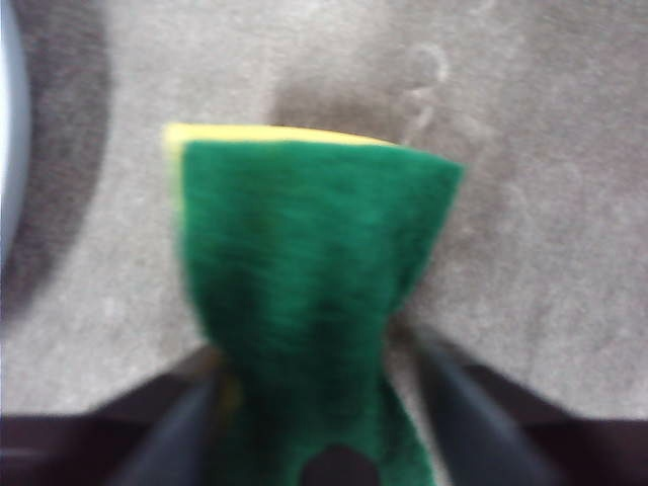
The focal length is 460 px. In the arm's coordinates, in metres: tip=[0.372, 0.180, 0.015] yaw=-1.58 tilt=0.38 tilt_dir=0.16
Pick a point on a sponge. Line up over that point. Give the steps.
Sponge: pixel (309, 227)
Where the gripper would land: (331, 329)
Error right in the image ≈ -0.006 m
Error up in the image ≈ 0.030 m
Image right, in the arm's axes = (cos(yaw), sin(yaw)) = (cos(-1.58), sin(-1.58)) = (-0.009, -1.000)
Image up, in the arm's axes = (-sin(yaw), cos(yaw)) = (1.000, -0.009)
Move = error right × image right + error up × image up = -0.006 × (-0.009, -1.000) + 0.030 × (1.000, -0.009) = (0.030, 0.006) m
New position = tip + move = (0.372, 0.180) + (0.030, 0.006) = (0.402, 0.186) m
Length of the move = √(0.030² + 0.006²) = 0.031 m
Lined up to begin with (within 0.02 m)? 0.031 ≥ 0.02, so no
